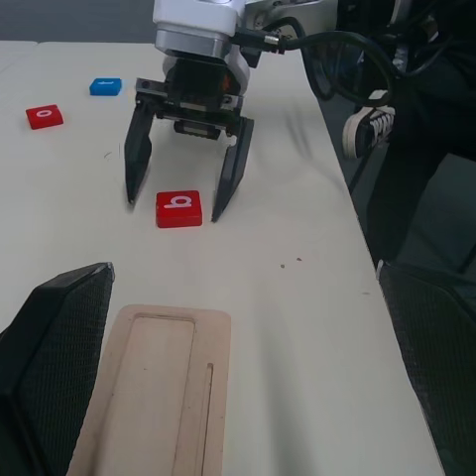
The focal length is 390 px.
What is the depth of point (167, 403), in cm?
17.1
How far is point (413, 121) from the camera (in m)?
0.90
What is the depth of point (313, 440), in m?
0.16
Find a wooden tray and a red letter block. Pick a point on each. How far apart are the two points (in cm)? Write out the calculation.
Wooden tray: pixel (157, 411), depth ≈ 16.8 cm
Red letter block: pixel (178, 208), depth ≈ 26.8 cm
Gap in the image plane ≈ 9.5 cm
Depth gap = 26.8 − 16.8 = 10.0 cm
Straight-line distance = √(gap in the image plane² + depth gap²) = √(9.5² + 10.0²) = 13.8 cm
